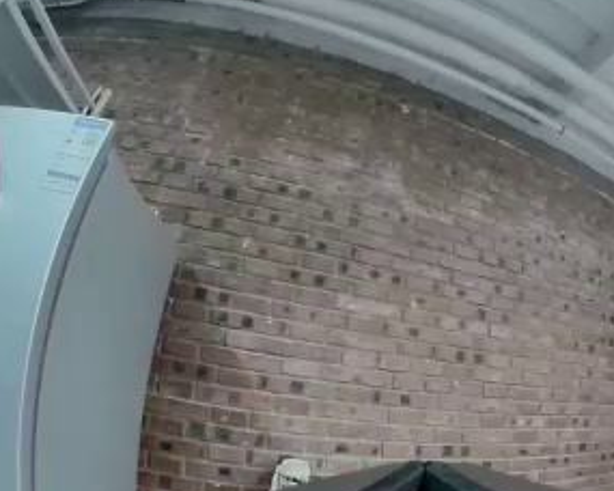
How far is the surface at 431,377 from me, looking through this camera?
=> The camera is 97.8 cm from the surface at 431,377.
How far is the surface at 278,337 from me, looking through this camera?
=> The camera is 100.4 cm from the surface at 278,337.
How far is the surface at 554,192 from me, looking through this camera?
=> The camera is 132.0 cm from the surface at 554,192.
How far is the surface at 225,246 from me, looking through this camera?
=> The camera is 109.3 cm from the surface at 225,246.
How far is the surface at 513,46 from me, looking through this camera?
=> The camera is 107.9 cm from the surface at 513,46.
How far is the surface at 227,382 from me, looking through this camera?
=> The camera is 95.0 cm from the surface at 227,382.
